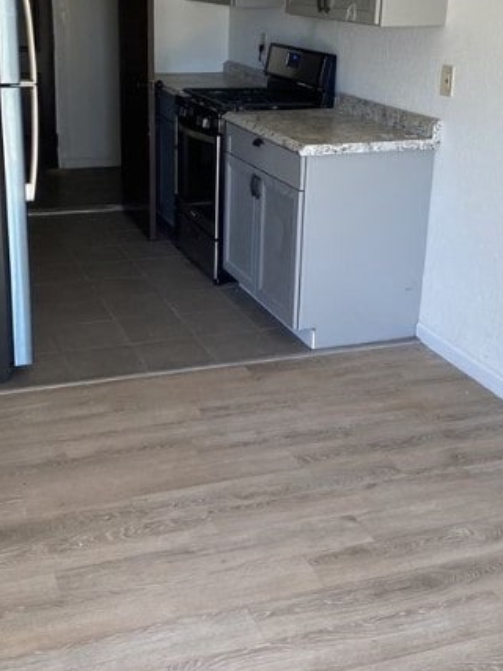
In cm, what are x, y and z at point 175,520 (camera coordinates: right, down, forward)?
(-23, 55, 282)

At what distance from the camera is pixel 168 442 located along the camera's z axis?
3.27 m

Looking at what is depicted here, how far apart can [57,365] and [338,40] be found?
7.03ft

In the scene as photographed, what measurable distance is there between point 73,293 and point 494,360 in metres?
2.09

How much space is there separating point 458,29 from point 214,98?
5.01 feet

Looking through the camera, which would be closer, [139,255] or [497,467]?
[497,467]

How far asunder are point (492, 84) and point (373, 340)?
1.23 meters

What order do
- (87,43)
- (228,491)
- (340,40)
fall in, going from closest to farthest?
(228,491)
(340,40)
(87,43)

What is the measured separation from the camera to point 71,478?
3.03 m

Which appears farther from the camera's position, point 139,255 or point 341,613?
point 139,255

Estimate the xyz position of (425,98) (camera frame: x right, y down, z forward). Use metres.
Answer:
(0.74, -1.01, 3.89)

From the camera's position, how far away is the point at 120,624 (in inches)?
93.8

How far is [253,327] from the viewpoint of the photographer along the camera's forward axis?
427 centimetres

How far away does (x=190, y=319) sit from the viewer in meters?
4.35

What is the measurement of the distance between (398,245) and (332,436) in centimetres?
104

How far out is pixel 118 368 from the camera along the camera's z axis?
3817 mm

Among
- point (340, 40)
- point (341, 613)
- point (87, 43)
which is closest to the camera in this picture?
point (341, 613)

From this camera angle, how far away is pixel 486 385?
3741mm

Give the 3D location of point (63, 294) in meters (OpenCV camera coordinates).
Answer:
(-0.93, -0.20, 4.61)

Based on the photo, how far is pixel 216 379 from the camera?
3.76m

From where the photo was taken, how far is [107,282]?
15.8 feet

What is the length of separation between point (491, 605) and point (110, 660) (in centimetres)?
98

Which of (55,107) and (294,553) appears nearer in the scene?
(294,553)
